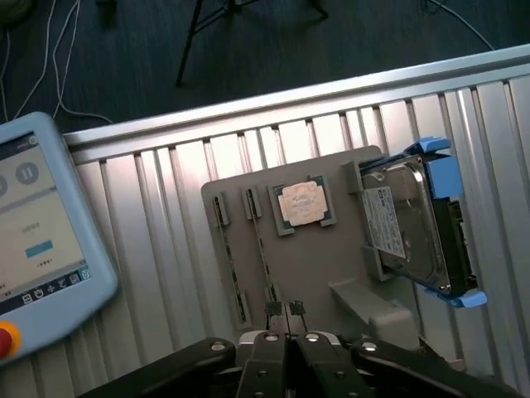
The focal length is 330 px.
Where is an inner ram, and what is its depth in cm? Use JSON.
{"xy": [261, 249], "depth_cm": 35.6}
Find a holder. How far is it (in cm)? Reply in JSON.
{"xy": [311, 270], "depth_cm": 36.3}
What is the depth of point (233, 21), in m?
1.203
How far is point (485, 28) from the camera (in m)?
1.241
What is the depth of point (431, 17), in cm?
123.1
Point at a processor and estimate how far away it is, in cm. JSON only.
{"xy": [305, 204], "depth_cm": 35.1}
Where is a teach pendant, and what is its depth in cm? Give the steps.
Location: (42, 240)
Endpoints: (59, 133), (59, 338)
Apparent span = 338 - 133 = 205 px
True span ~ 21.0 cm
Distance = focal length * true span / apparent span = 330 * 21.0 / 205 = 33.8 cm
